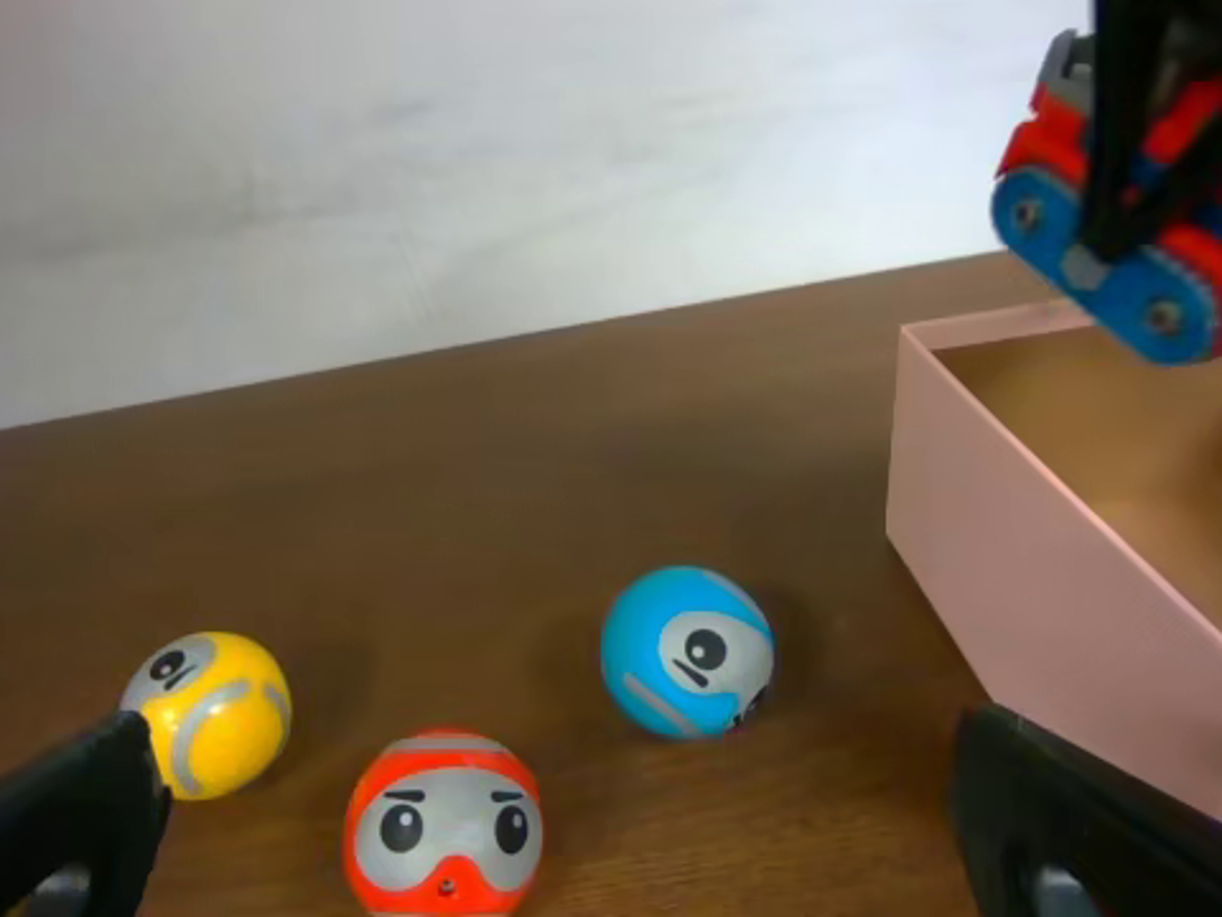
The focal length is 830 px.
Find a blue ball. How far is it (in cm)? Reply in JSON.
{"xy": [688, 645], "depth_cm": 26.3}
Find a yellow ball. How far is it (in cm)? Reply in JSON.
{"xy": [207, 691], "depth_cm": 27.6}
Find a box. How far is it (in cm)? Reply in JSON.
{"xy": [1134, 497], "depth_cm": 36.1}
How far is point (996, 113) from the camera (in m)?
0.565
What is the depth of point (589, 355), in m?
0.571
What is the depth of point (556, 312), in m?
0.609
